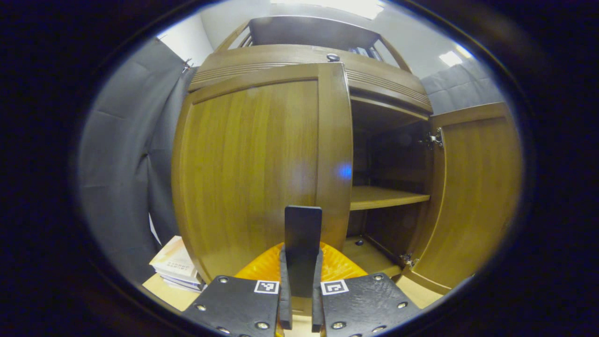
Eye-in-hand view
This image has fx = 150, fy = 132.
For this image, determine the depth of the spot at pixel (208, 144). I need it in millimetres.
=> 195 millimetres
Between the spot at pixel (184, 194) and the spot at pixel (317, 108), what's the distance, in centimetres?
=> 26.1 centimetres
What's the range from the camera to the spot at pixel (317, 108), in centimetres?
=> 16.7 centimetres
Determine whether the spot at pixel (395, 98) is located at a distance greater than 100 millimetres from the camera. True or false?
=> true
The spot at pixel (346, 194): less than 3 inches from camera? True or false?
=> false
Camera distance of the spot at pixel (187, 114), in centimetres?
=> 20.0 centimetres
